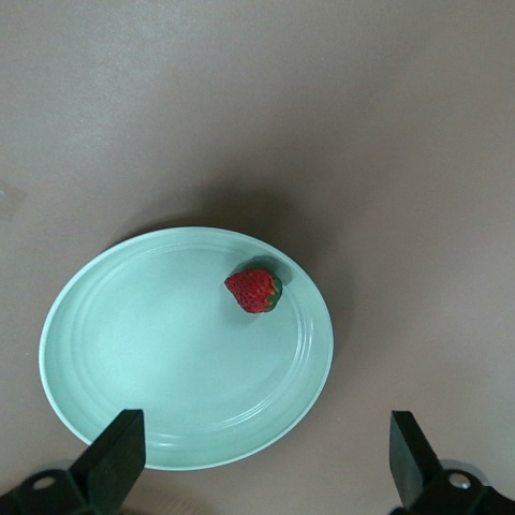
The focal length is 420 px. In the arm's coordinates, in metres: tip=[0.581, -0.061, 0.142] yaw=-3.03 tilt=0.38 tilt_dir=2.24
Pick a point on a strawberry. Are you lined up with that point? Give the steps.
Strawberry: at (254, 290)
Where the gripper would land: (240, 282)
Offset right in the image ≈ 0.009 m
Offset up in the image ≈ -0.003 m
Image right, in the arm's axes = (cos(yaw), sin(yaw)) = (cos(-3.03), sin(-3.03)) = (-0.994, -0.111)
Image up, in the arm's axes = (-sin(yaw), cos(yaw)) = (0.111, -0.994)
Move = offset right × image right + offset up × image up = 0.009 × (-0.994, -0.111) + (-0.003) × (0.111, -0.994) = (-0.009, 0.002) m
Goal = tip + move = (0.581, -0.061) + (-0.009, 0.002) = (0.572, -0.059) m
Length of the move = √((-0.009)² + 0.002²) = 0.009 m
Lined up (within 0.02 m)? 0.009 < 0.02, so yes
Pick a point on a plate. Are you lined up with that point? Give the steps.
Plate: at (152, 364)
Where the gripper would land: (240, 282)
Offset right in the image ≈ -0.068 m
Offset up in the image ≈ -0.067 m
Image right, in the arm's axes = (cos(yaw), sin(yaw)) = (cos(-3.03), sin(-3.03)) = (-0.994, -0.111)
Image up, in the arm's axes = (-sin(yaw), cos(yaw)) = (0.111, -0.994)
Move = offset right × image right + offset up × image up = -0.068 × (-0.994, -0.111) + (-0.067) × (0.111, -0.994) = (0.060, 0.074) m
Goal = tip + move = (0.581, -0.061) + (0.060, 0.074) = (0.641, 0.013) m
Length of the move = √(0.060² + 0.074²) = 0.095 m
Lined up (within 0.02 m)? 0.095 ≥ 0.02, so no
